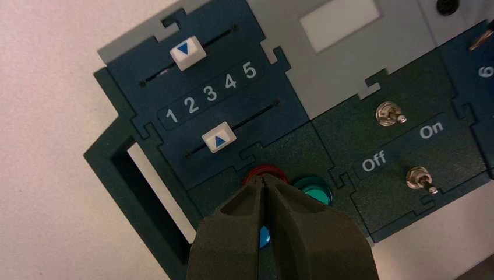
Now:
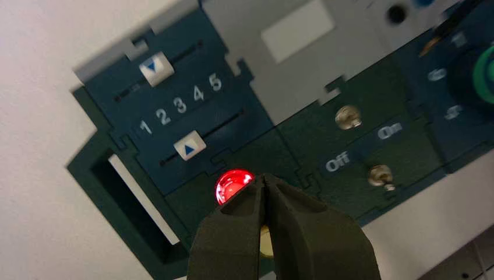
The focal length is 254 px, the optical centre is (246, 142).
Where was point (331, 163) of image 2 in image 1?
[368, 163]
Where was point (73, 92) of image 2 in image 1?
[94, 73]
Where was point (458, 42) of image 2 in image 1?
out of view
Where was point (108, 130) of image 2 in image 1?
[130, 117]
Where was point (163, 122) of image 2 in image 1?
[191, 111]
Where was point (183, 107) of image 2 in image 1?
[213, 96]
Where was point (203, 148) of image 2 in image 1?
[232, 140]
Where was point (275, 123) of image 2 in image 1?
[311, 117]
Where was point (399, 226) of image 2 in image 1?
[423, 233]
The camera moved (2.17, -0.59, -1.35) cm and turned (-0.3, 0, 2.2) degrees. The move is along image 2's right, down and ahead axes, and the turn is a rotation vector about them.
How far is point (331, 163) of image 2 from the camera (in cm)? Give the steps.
Same point in image 1: (368, 163)
Lens distortion: small
Corrected for the turn = (368, 163) rotated by (0.3, 0, -2.2) degrees = (369, 157)
Shift in x = 369 - 331 = 38 px
Pixels from centre = 369 - 246 = 123 px
Depth = (focal length × move right - pixels from centre × move ahead) / shift = (254 × 2.17 - 123 × (-1.35)) / 38 = (551.18 - (-166.05)) / 38 = 717.23 / 38 = 18.9 cm
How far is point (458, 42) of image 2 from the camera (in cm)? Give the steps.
Same point in image 1: out of view, so can't triangulate
Depth by eye ≈ 18.2 cm
